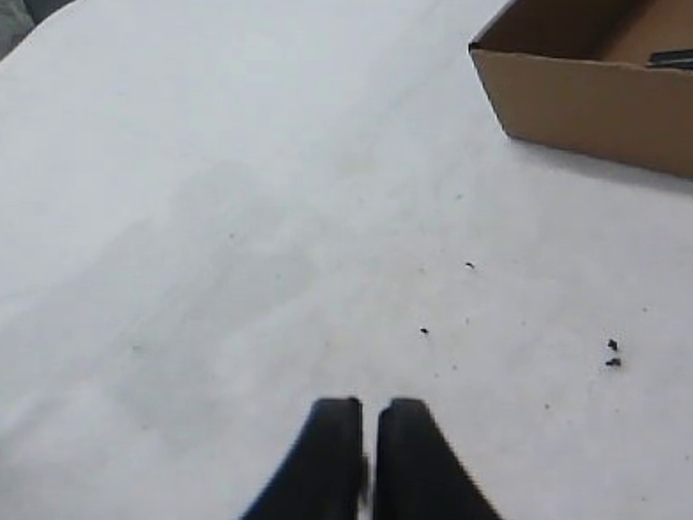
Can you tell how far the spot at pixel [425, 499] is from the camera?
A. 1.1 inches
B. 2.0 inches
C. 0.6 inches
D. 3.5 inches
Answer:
D
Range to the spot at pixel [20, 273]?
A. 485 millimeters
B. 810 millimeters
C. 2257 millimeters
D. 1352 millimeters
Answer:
A
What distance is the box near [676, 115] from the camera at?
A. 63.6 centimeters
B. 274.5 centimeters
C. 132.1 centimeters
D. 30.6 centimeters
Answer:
D
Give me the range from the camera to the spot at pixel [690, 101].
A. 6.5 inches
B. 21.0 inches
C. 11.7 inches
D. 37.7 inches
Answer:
C
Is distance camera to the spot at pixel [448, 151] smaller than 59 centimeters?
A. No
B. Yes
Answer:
B
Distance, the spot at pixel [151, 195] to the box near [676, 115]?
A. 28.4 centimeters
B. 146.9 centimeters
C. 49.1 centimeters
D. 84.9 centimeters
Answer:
A
